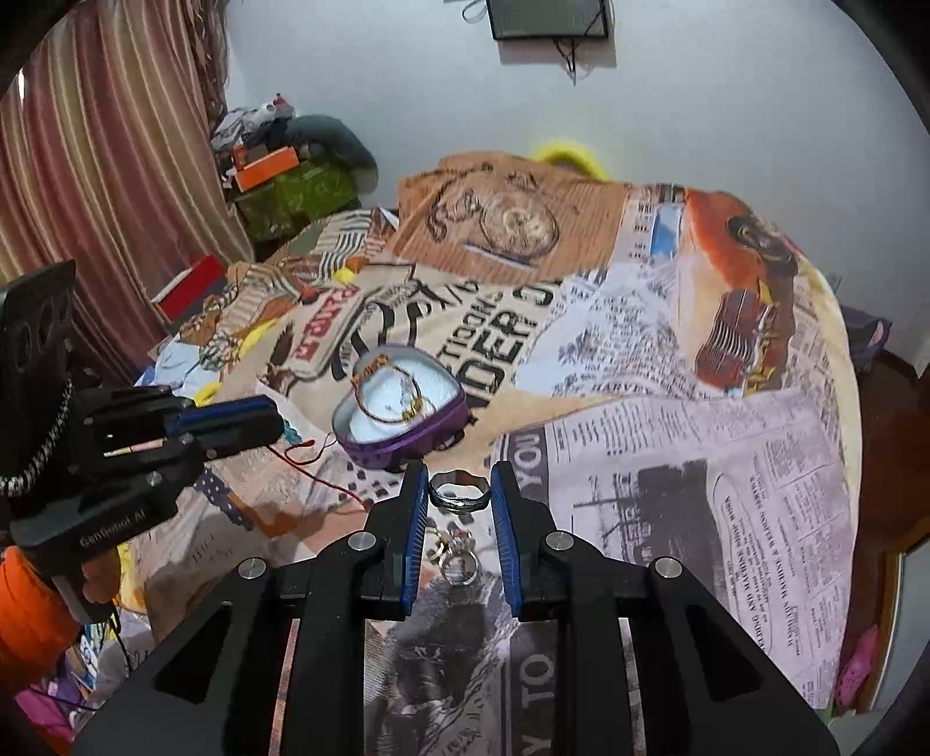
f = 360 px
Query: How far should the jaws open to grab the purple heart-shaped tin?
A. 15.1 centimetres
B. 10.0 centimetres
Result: B. 10.0 centimetres
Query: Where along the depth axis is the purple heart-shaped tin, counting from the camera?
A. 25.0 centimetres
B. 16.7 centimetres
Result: A. 25.0 centimetres
